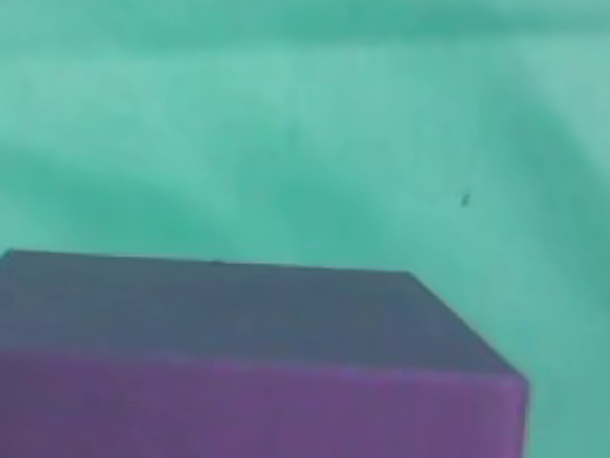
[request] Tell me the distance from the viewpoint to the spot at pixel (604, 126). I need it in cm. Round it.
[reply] 21 centimetres
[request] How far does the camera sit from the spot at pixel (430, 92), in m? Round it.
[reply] 0.20 metres
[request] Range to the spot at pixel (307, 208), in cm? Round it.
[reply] 20 centimetres
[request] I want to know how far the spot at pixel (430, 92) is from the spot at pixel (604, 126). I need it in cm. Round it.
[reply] 3 centimetres
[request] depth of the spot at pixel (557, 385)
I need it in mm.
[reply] 214 millimetres
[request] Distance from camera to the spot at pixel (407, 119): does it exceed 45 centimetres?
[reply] no
